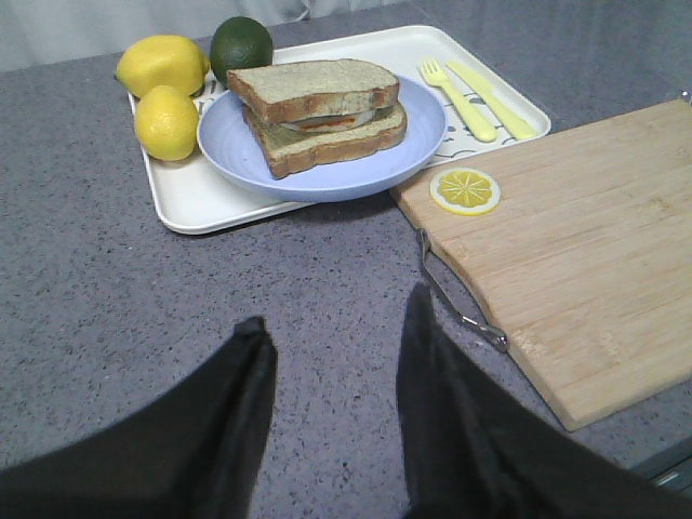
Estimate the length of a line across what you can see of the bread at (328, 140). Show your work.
Physical span: about 13.1 cm
Endpoints: (257, 142), (402, 139)
Span in pixels = sqrt((402 - 257)^2 + (142 - 139)^2) = 145 px
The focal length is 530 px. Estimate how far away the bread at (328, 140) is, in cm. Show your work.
Depth = focal length * physical span / span in pixels = 530 * 13.1 / 145 = 47.9 cm
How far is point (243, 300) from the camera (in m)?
0.384
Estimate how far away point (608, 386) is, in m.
0.315
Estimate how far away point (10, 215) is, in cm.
44.8
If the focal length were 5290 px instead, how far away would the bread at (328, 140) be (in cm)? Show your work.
Depth = focal length * physical span / span in pixels = 5290 * 13.1 / 145 = 477.9 cm
